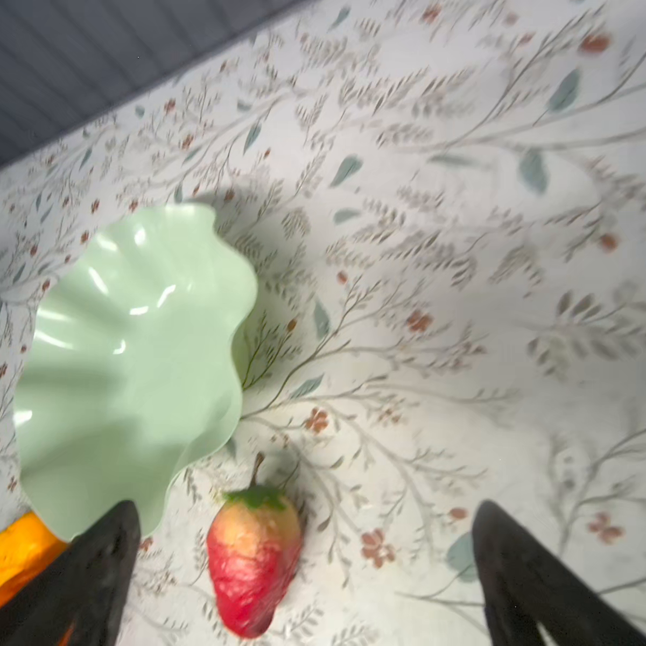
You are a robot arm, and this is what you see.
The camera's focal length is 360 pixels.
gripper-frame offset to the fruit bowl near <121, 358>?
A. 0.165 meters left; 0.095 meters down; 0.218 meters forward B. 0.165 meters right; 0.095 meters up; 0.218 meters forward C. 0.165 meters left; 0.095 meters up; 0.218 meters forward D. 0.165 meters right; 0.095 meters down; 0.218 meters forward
A.
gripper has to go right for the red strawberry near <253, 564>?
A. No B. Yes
A.
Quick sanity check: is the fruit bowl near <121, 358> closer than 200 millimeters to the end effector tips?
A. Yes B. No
B.
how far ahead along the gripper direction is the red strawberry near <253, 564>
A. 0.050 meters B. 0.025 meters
A.
